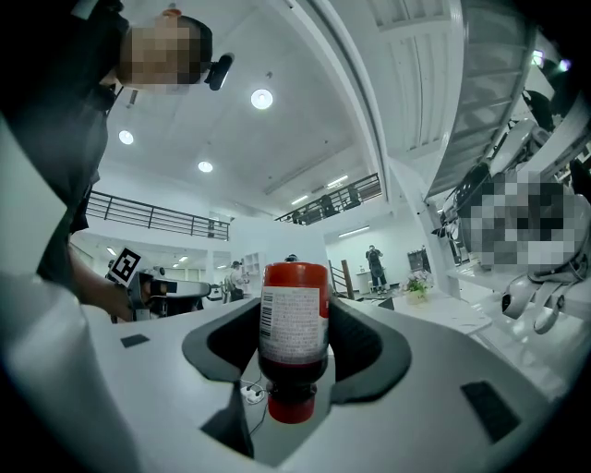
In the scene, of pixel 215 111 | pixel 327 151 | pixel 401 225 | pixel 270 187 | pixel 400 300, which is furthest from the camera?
pixel 270 187

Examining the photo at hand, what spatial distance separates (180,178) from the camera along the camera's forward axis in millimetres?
4696

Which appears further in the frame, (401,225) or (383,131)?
(401,225)

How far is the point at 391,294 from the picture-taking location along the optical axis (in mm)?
3390

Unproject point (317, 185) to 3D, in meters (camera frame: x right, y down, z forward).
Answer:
(1.136, -2.539, 7.284)

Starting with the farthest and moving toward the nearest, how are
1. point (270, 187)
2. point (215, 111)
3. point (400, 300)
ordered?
point (270, 187), point (215, 111), point (400, 300)

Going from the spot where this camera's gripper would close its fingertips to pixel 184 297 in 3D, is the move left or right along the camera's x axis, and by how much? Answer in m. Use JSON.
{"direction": "left", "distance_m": 0.177}

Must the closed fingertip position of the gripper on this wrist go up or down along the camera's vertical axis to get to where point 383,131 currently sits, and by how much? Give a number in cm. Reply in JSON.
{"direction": "up", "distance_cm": 121.0}

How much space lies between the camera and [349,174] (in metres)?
6.73

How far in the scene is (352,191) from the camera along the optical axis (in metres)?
4.61

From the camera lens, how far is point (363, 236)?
4980 millimetres

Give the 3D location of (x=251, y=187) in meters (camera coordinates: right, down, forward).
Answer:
(-2.172, -2.165, 6.497)

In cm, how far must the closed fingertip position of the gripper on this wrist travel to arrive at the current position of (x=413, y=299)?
91.5

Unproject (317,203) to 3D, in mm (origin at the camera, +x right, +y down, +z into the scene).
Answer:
(814, -1106, 5307)

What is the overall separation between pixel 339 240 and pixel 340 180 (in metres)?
3.45

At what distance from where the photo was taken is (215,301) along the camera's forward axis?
3.55m

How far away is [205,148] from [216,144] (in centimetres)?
44.8

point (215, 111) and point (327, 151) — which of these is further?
point (327, 151)

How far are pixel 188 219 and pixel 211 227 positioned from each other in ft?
3.11

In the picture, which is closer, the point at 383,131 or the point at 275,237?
the point at 383,131

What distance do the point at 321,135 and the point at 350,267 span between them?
16.526 ft

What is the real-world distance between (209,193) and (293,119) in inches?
184.76

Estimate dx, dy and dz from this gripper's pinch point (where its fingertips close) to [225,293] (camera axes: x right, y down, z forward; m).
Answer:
(-1.909, 1.612, 3.298)

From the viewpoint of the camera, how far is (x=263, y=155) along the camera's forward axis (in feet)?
16.44

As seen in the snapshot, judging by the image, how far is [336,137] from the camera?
4.57 metres

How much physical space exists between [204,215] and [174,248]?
1848mm

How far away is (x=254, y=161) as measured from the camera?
16.883 feet
